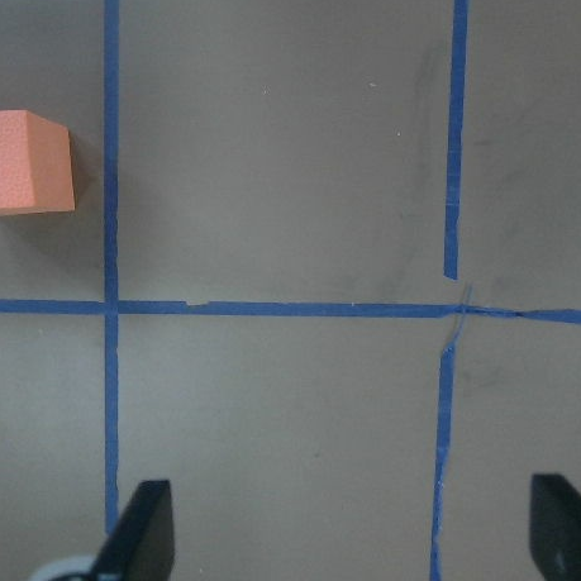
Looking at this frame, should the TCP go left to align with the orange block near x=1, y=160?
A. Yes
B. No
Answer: A.
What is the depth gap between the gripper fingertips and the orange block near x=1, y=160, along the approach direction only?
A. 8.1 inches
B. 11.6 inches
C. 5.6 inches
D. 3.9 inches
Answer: A.
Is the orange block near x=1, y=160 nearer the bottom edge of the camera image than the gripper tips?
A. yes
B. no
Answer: B.
